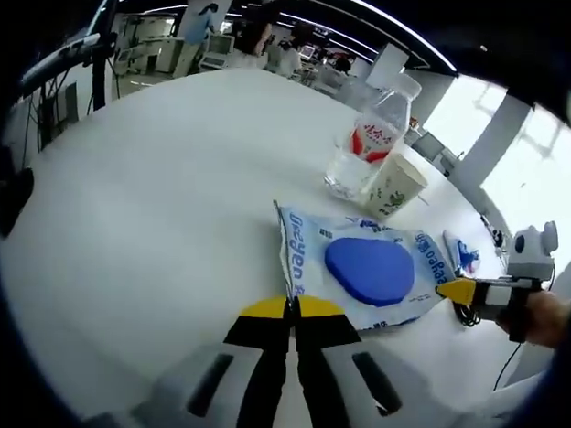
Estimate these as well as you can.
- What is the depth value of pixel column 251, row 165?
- 22.7 centimetres.
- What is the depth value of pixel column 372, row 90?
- 119.8 centimetres.
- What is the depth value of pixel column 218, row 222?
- 16.0 centimetres.
